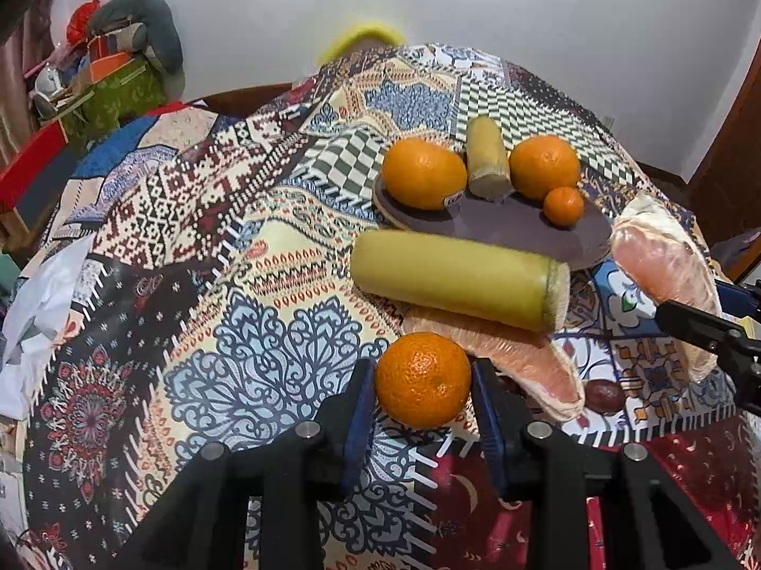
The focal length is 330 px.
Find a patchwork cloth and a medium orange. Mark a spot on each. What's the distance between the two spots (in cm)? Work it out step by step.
Patchwork cloth: pixel (225, 315), depth ≈ 13.8 cm
Medium orange: pixel (423, 375), depth ≈ 10.6 cm
Difference in the image plane ≈ 9.8 cm
Depth difference = 13.8 - 10.6 = 3.2 cm
Straight-line distance = √(difference in the image plane² + depth difference²) = √(9.8² + 3.2²) = 10.3 cm
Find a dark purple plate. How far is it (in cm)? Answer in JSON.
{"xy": [517, 225], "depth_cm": 24.9}
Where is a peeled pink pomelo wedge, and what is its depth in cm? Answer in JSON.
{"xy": [532, 359], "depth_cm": 14.5}
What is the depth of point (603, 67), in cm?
114.8
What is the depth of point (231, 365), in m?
0.127
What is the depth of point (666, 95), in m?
1.218
